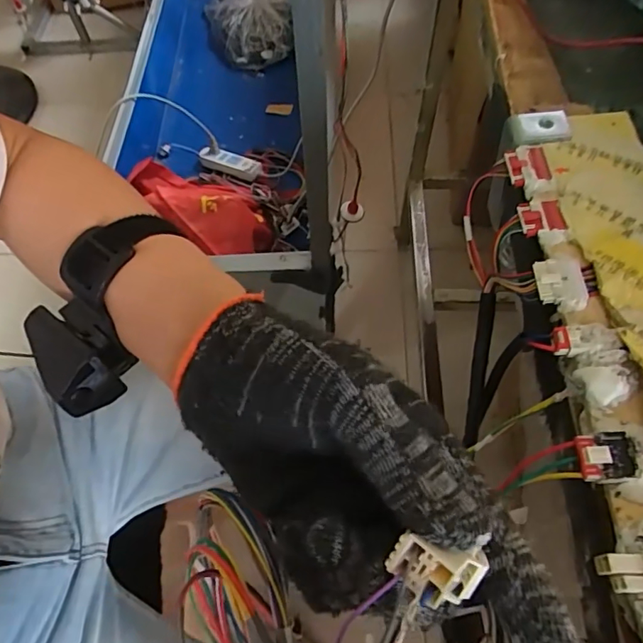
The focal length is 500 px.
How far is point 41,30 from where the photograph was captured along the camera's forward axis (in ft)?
5.690

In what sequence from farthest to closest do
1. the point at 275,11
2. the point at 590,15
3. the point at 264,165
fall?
the point at 275,11
the point at 264,165
the point at 590,15

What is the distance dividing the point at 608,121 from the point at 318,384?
0.327 meters

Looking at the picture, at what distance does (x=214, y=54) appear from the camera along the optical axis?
154.4cm

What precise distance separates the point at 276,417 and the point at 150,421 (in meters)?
0.346

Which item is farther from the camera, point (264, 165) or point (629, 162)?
point (264, 165)

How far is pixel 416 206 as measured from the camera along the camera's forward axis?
1.034m

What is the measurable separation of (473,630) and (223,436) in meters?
0.300

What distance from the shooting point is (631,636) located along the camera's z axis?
0.734 ft

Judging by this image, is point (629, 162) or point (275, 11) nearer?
point (629, 162)

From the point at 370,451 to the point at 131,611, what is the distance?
0.414 metres

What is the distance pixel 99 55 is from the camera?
5.700ft

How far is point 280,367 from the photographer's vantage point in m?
0.169

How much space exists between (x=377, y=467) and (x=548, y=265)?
7.57 inches

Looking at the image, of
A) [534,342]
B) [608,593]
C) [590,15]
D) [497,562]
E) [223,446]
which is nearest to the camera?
[497,562]

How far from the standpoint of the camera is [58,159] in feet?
0.922

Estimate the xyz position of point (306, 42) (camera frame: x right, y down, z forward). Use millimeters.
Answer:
(-16, -290, 522)

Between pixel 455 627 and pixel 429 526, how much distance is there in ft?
0.943

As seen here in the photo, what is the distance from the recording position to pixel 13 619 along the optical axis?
1.133ft

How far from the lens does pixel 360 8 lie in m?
2.120

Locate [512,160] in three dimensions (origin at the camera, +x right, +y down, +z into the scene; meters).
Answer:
(0.129, -0.110, 0.340)

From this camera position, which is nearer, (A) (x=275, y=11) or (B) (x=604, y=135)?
(B) (x=604, y=135)

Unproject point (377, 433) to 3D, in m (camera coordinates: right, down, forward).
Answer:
(0.017, 0.035, 0.157)
